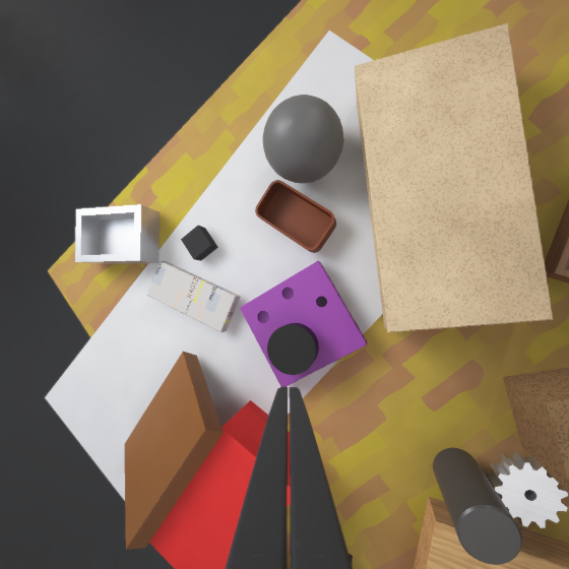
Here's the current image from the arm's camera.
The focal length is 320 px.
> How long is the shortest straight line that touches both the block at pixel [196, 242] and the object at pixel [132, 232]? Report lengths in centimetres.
3.5 cm
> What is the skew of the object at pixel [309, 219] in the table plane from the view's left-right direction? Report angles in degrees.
35 degrees
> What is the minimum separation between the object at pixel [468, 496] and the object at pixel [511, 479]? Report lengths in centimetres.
0.5 cm
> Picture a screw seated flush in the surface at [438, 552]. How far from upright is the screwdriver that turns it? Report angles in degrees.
0 degrees
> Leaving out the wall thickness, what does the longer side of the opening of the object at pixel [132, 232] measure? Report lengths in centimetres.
6.4 cm
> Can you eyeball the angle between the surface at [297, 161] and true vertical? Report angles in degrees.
40 degrees
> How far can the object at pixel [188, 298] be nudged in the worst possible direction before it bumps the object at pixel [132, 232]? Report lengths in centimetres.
0.9 cm
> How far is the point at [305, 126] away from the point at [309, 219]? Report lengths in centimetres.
8.4 cm
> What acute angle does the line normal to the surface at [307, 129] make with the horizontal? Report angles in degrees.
69 degrees
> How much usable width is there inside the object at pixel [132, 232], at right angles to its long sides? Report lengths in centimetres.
4.1 cm
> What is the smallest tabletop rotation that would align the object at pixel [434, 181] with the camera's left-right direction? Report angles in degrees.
84 degrees
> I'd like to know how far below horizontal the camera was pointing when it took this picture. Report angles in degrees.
76 degrees
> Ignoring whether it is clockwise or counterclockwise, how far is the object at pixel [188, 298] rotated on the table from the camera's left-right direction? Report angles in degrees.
23 degrees
